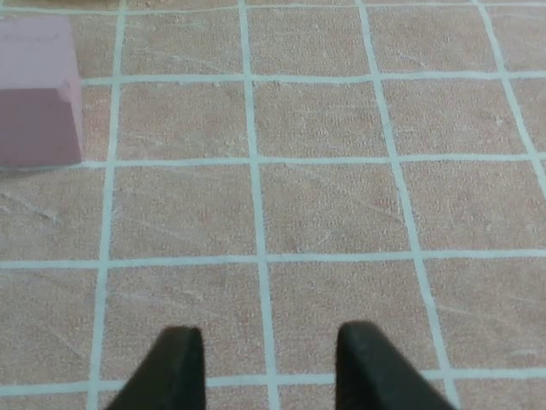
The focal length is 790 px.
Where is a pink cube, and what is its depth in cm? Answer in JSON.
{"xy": [16, 77], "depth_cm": 24.0}
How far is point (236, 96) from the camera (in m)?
0.286
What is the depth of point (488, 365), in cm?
21.9
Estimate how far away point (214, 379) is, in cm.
21.4
